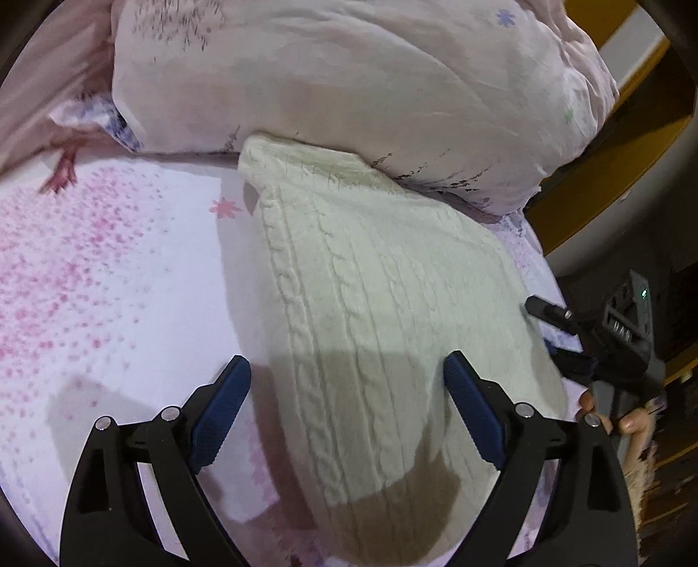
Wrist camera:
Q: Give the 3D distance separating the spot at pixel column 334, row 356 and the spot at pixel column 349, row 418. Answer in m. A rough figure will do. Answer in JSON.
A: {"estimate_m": 0.02}
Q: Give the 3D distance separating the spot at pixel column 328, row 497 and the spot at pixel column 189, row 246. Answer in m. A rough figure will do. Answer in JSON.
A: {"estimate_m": 0.13}
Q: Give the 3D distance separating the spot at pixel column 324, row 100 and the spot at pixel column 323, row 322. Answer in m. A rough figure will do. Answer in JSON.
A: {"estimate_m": 0.13}
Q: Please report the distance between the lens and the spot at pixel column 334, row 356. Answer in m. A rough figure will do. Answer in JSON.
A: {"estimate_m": 0.09}
